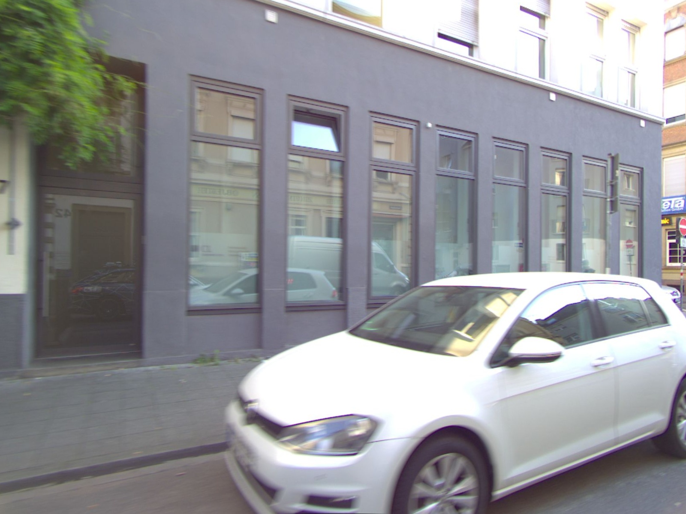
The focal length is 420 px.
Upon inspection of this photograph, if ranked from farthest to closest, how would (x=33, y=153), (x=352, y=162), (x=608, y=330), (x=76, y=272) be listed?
(x=352, y=162) → (x=76, y=272) → (x=33, y=153) → (x=608, y=330)

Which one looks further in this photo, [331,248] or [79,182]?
[331,248]

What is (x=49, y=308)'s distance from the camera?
18.0ft

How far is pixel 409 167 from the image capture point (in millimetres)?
7556

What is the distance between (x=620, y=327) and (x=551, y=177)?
732 cm

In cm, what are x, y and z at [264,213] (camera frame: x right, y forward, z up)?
(-116, 624, 62)

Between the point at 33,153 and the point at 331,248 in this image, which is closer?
the point at 33,153

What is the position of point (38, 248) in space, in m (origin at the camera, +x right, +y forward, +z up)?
(-3.85, 5.31, 0.11)

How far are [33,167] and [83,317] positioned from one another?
1972 mm

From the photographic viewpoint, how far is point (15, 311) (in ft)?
16.0

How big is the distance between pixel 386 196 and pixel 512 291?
533 cm

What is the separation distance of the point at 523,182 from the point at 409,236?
319 centimetres

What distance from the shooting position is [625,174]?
37.2ft

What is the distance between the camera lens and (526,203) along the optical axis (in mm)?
9020

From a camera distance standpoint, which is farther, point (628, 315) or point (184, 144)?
point (184, 144)

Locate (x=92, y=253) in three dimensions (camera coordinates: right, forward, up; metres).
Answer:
(-3.44, 5.75, 0.05)

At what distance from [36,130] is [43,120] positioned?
1.62 feet

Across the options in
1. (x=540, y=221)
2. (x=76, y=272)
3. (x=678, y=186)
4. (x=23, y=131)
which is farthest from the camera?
(x=678, y=186)

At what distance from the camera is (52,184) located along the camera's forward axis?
216 inches

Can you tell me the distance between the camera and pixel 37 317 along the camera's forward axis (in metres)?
5.43

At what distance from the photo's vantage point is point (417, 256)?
7616 millimetres

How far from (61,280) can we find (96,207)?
103 cm

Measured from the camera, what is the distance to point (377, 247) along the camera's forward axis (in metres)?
7.64
